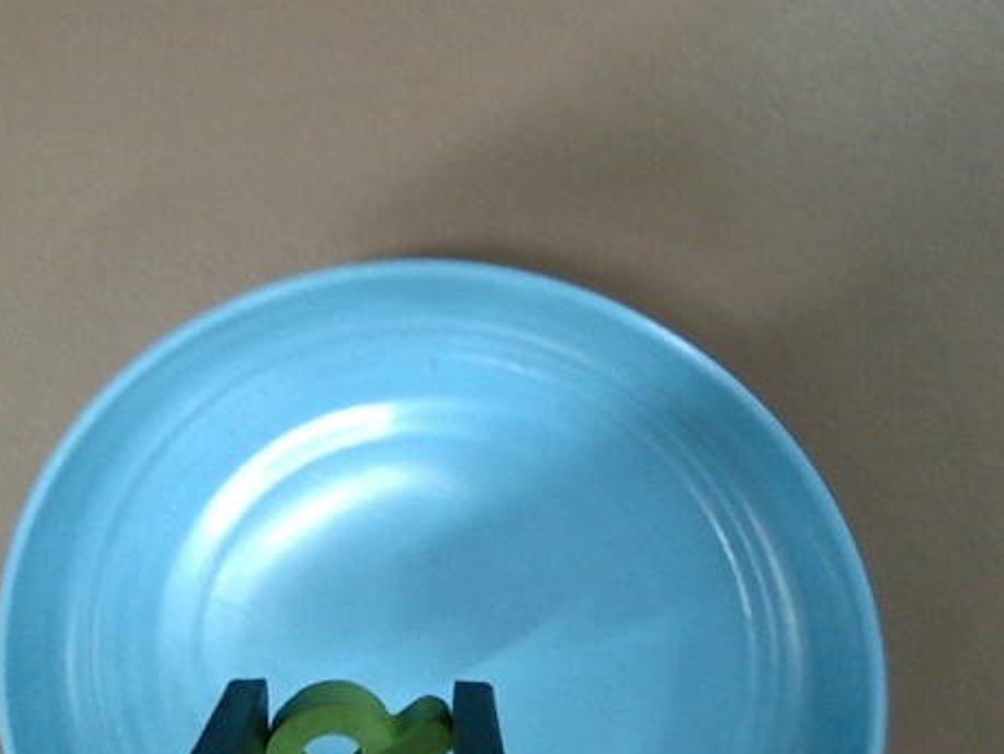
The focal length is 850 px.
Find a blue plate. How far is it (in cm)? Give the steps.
Location: (399, 476)
Endpoints: (22, 517), (870, 599)
Apparent size = √((870 - 22)² + (599 - 517)²) = 852 px
Actual size ≈ 18.5 cm
Depth = focal length × actual size / apparent size = 850 × 18.5 / 852 = 18.5 cm
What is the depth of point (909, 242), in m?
0.189
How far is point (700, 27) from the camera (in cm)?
18.7
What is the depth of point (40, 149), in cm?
20.6
